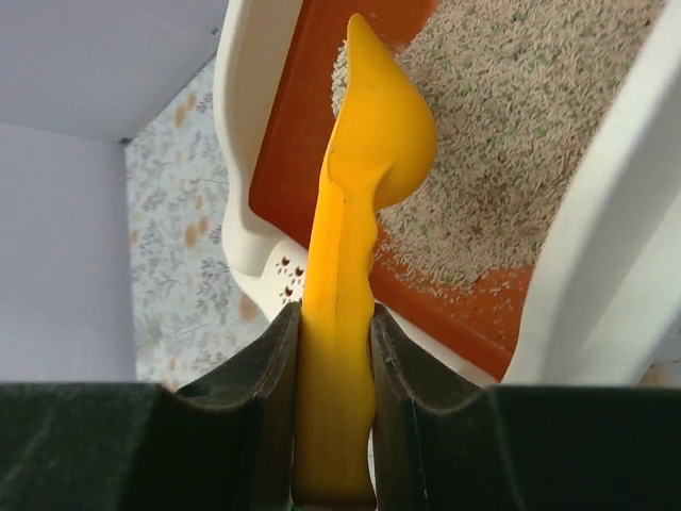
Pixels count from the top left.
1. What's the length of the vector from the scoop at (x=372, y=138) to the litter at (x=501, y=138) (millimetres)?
155 millimetres
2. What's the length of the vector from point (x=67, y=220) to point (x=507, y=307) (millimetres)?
805 millimetres
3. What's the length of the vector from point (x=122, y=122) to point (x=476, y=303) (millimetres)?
768 millimetres
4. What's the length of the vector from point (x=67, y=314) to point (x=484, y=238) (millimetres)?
757 millimetres
